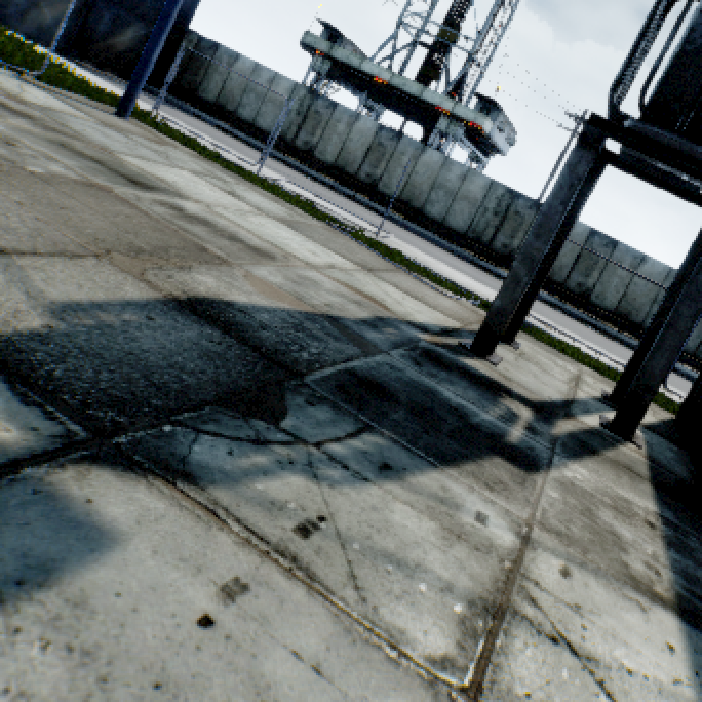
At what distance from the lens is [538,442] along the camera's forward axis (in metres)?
6.48

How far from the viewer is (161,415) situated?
3798mm

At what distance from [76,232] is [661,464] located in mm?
6958

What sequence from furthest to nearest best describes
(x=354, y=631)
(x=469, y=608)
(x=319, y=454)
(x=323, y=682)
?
1. (x=319, y=454)
2. (x=469, y=608)
3. (x=354, y=631)
4. (x=323, y=682)

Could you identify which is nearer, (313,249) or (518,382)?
(518,382)

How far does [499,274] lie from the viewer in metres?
25.6

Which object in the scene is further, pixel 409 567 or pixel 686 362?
pixel 686 362

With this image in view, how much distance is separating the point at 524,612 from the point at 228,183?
11360 millimetres

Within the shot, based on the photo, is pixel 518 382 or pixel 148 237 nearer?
pixel 148 237

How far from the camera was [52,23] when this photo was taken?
87.4 feet

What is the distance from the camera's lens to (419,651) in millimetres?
2937

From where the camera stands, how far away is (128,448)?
3386mm

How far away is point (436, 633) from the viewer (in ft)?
10.2

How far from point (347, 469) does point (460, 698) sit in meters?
1.60

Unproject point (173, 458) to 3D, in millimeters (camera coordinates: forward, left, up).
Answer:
(3470, 836, -497)

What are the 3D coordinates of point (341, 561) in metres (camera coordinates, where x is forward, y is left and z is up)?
(3.29, 0.02, -0.96)

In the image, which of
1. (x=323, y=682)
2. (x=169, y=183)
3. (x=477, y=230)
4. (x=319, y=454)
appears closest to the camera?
(x=323, y=682)

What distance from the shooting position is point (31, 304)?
4.35m

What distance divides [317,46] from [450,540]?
41.2 meters

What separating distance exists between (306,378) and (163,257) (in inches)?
87.1

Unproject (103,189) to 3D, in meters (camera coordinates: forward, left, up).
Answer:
(7.97, 2.84, 1.92)

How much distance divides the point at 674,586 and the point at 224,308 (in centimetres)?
416

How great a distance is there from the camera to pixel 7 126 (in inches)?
345
